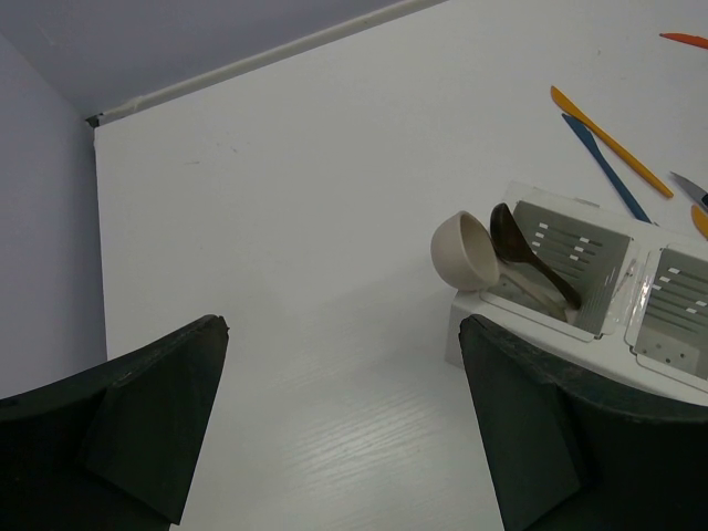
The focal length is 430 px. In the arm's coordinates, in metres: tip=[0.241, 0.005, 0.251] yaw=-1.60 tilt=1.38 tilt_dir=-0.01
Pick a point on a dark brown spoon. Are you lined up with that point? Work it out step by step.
Dark brown spoon: at (526, 252)
Where the gripper would land, going straight down: (393, 426)
Offset right in the image ≈ 0.101 m
Offset up in the image ≈ 0.088 m
Image right, in the arm's axes = (cos(yaw), sin(yaw)) = (cos(-1.60), sin(-1.60)) = (-0.029, -1.000)
Image up, in the arm's axes = (-sin(yaw), cos(yaw)) = (1.000, -0.029)
Move = offset right × image right + offset up × image up = 0.101 × (-0.029, -1.000) + 0.088 × (1.000, -0.029) = (0.085, -0.104) m
Goal = tip + move = (0.241, 0.005) + (0.085, -0.104) = (0.326, -0.099) m
Length of the move = √(0.085² + (-0.104)²) = 0.134 m
Lined up (within 0.02 m)? 0.134 ≥ 0.02, so no
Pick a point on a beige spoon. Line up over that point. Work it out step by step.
Beige spoon: at (465, 252)
Where the gripper would land, going straight down: (393, 426)
Offset right in the image ≈ 0.055 m
Offset up in the image ≈ 0.064 m
Image right, in the arm's axes = (cos(yaw), sin(yaw)) = (cos(-1.60), sin(-1.60)) = (-0.029, -1.000)
Image up, in the arm's axes = (-sin(yaw), cos(yaw)) = (1.000, -0.029)
Move = offset right × image right + offset up × image up = 0.055 × (-0.029, -1.000) + 0.064 × (1.000, -0.029) = (0.062, -0.057) m
Goal = tip + move = (0.241, 0.005) + (0.062, -0.057) = (0.303, -0.052) m
Length of the move = √(0.062² + (-0.057)²) = 0.084 m
Lined up to begin with (within 0.02 m)? 0.084 ≥ 0.02, so no
